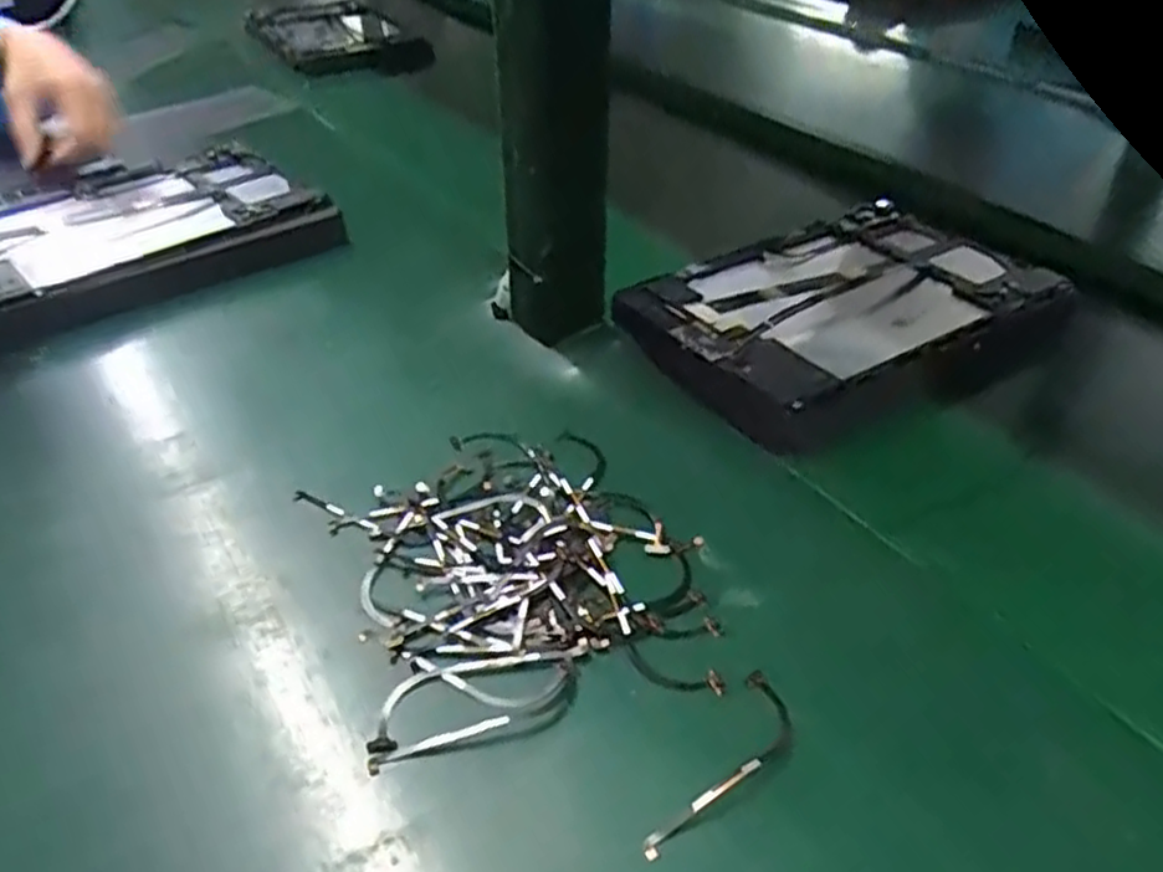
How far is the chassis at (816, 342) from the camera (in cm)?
52.6
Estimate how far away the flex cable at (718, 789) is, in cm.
30.9
